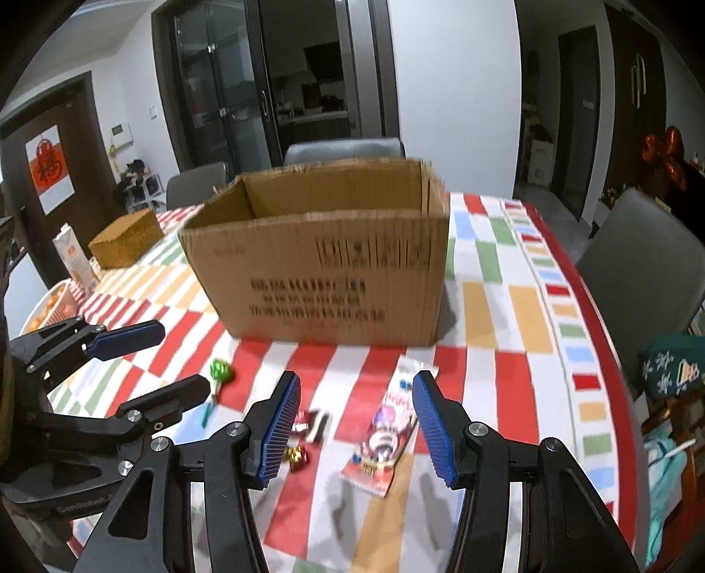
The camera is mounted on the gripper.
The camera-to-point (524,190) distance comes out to 2497 mm.
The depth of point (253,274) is 223 mm.
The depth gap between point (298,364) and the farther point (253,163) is 1277 mm.
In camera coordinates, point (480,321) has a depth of 290 mm.
